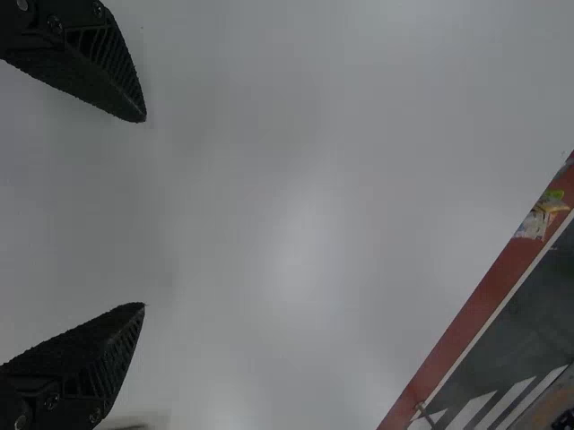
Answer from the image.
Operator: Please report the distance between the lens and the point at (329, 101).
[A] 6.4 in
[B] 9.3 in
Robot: [B] 9.3 in
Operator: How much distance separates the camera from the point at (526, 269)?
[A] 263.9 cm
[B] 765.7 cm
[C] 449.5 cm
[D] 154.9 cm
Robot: [A] 263.9 cm
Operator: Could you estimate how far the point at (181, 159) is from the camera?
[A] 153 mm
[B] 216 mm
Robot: [B] 216 mm
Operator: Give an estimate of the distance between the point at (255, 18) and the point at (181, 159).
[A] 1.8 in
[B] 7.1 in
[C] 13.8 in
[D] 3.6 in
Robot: [D] 3.6 in
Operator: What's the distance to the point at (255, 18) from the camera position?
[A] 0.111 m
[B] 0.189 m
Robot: [B] 0.189 m
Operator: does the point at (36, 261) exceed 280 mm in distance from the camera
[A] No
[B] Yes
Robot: [A] No
